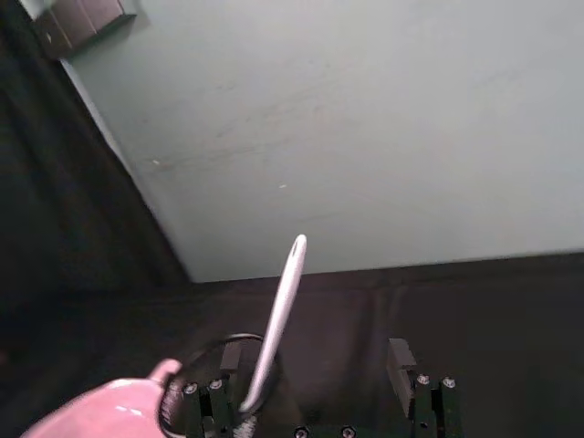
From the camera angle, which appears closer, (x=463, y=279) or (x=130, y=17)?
(x=463, y=279)

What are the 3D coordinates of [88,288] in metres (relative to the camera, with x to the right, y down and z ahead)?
(-0.536, 0.183, 0.940)

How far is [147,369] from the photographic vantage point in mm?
461

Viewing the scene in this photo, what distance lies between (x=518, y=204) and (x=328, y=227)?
1.249ft

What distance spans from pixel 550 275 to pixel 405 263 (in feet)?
1.532

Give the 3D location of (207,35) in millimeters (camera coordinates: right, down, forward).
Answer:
(-167, -368, 711)

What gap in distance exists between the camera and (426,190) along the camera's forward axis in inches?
28.08

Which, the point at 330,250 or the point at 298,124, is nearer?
the point at 298,124

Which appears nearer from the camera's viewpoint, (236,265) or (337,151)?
(337,151)

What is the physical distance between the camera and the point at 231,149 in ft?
2.699

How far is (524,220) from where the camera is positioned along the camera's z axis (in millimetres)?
677

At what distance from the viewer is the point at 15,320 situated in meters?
0.786

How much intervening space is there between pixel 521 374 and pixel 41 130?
3.312ft

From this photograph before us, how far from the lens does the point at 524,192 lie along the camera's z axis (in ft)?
2.136

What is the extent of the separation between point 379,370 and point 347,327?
7.2cm

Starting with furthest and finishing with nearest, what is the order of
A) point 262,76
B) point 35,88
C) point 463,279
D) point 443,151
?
point 35,88 > point 262,76 > point 443,151 > point 463,279

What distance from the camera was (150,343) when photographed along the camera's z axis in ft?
1.676

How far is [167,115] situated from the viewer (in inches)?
33.07

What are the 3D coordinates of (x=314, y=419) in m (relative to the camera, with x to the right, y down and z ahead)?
(0.020, 0.176, 0.314)

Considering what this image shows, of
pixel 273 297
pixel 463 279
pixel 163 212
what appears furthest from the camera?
pixel 163 212

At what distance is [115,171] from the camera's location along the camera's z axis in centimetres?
92.4

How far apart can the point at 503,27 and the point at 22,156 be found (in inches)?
39.25

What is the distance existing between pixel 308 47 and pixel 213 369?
580 mm
